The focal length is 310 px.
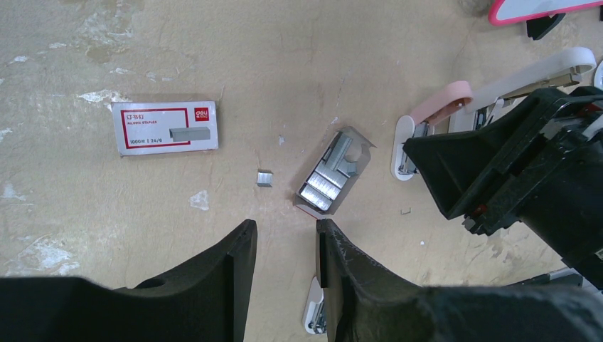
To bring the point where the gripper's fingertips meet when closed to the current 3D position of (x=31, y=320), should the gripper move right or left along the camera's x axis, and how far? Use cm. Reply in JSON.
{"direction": "left", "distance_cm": 1.9}

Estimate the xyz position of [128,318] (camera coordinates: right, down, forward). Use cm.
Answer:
(-2.5, 2.1, 4.3)

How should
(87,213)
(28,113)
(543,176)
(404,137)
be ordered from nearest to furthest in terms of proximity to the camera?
(543,176) < (28,113) < (87,213) < (404,137)

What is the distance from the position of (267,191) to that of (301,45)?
12.9 centimetres

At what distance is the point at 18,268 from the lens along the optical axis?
216 millimetres

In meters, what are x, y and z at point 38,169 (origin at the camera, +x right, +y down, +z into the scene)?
(-0.185, -0.003, 0.208)

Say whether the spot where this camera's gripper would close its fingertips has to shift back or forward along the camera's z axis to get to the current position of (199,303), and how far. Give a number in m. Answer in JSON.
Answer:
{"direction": "back", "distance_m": 0.086}

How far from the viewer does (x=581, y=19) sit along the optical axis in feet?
1.253

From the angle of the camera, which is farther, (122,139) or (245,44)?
(245,44)

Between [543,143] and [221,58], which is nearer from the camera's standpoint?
[543,143]

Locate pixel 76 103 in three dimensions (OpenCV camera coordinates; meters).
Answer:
(-0.159, -0.048, 0.209)

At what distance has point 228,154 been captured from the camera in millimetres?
254

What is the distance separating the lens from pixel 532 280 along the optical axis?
45.2cm

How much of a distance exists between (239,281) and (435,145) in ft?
0.621

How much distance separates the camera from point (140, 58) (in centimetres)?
21.8

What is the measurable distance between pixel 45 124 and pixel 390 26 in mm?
288

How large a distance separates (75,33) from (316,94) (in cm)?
18.0

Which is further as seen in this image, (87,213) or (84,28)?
(87,213)

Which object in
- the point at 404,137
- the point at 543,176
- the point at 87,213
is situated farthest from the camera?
the point at 404,137

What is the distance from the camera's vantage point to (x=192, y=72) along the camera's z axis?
0.762ft

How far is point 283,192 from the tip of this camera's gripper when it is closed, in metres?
0.132

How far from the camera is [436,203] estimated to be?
227 mm

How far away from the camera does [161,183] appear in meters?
0.239

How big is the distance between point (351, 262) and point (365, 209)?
23.2 cm

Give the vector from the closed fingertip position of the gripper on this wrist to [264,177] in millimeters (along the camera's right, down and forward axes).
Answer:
(-29, -22, 121)

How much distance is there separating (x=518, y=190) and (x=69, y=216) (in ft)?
0.980

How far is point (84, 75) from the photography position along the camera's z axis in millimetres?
208
